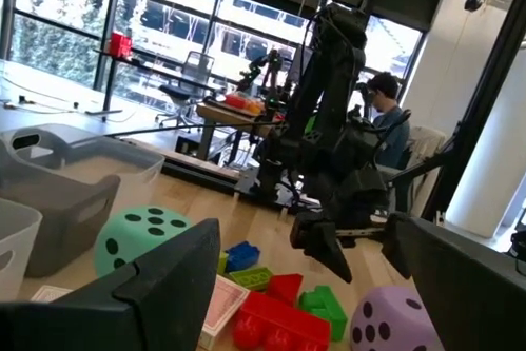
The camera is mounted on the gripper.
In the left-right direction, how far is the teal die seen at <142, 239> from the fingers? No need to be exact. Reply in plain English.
Approximately 152 millimeters left.
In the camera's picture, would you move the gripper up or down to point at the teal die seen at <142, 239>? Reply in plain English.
Shift down.
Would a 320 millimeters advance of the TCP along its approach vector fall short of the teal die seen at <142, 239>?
No
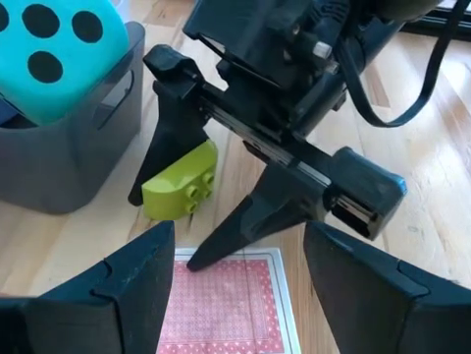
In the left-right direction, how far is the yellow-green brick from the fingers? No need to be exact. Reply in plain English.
Approximately 34 millimeters left.
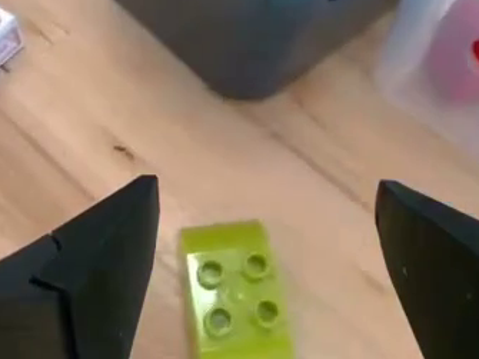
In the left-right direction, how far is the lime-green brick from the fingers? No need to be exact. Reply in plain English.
Approximately 9 millimeters left.
